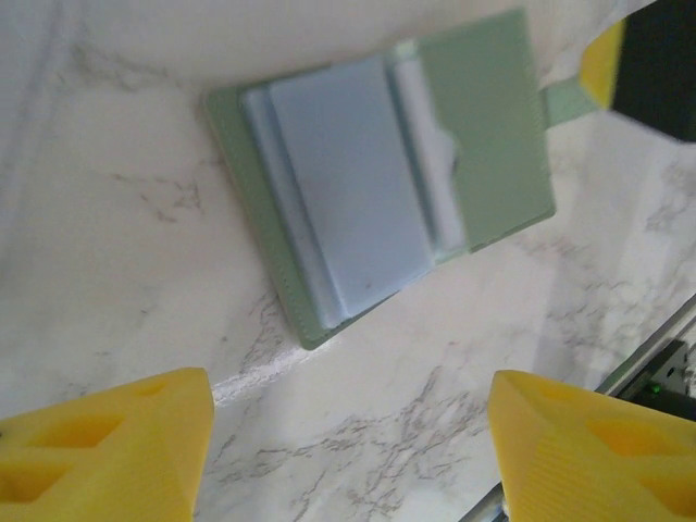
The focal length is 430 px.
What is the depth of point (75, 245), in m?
0.131
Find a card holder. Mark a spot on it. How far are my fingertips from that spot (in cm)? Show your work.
Where the fingertips would meet: pixel (350, 391), depth ≈ 9.5 cm
Card holder: pixel (383, 165), depth ≈ 18.1 cm
Ahead = object depth − fingertip depth = 18.1 − 9.5 = 8.6 cm
Right of the fingertips ≈ 1.5 cm
Down from the fingertips ≈ -6.9 cm
Distance = √(ahead² + right² + down²) = √(8.6² + 1.5² + (-6.9)²) = 11.1 cm
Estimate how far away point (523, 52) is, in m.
0.217
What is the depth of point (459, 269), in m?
0.229
